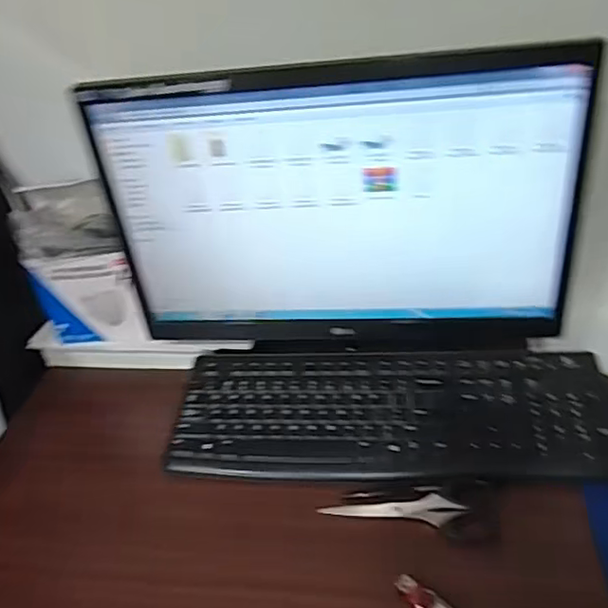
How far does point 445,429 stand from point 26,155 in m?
0.56

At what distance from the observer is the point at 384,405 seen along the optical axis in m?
0.60

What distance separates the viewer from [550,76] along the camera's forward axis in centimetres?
45.1

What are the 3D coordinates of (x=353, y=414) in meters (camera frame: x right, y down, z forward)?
(0.051, 0.115, 0.598)

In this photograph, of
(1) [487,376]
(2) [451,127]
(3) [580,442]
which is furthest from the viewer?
(1) [487,376]

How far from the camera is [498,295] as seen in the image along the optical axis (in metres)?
0.59

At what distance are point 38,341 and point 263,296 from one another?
0.31 meters

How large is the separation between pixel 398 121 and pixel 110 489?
44.7 centimetres

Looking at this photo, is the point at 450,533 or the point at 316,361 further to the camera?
the point at 316,361

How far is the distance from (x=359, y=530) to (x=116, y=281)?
37.8 cm

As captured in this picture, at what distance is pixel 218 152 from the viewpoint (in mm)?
525

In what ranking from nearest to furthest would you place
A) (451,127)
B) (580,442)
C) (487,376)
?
(451,127) → (580,442) → (487,376)

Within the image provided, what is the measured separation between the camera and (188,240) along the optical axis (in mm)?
606

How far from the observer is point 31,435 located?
0.71 meters

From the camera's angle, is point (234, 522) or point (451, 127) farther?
point (234, 522)

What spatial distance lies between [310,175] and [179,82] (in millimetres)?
135

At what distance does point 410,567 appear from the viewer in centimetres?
47.8

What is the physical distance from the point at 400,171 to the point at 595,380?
0.973ft

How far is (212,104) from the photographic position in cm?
50.2

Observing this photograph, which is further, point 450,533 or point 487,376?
point 487,376

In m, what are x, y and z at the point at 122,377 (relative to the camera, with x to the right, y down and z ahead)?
(-0.253, 0.104, 0.812)

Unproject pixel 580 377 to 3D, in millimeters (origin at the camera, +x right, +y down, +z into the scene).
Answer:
(284, 76, 590)

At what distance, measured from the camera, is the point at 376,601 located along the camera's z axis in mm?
460
